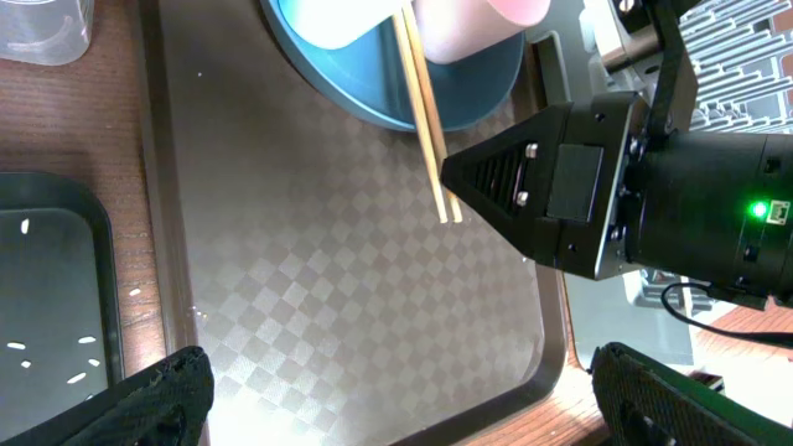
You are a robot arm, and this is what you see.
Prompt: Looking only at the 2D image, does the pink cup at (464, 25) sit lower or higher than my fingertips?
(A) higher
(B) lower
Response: (A) higher

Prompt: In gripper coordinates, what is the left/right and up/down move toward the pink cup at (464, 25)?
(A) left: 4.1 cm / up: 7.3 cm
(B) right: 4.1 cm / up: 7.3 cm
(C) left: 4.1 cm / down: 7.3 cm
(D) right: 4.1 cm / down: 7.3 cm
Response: (B) right: 4.1 cm / up: 7.3 cm

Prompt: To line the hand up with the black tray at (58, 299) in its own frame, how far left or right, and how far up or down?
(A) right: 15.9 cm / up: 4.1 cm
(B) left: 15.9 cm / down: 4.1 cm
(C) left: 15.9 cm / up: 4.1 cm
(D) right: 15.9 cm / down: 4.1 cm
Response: (B) left: 15.9 cm / down: 4.1 cm

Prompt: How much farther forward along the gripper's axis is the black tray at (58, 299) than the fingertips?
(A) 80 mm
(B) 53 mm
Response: (A) 80 mm

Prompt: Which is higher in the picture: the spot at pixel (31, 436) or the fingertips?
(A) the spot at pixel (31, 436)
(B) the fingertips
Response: (B) the fingertips

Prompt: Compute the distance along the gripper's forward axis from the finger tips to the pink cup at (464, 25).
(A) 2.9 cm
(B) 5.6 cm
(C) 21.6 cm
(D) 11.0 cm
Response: (C) 21.6 cm

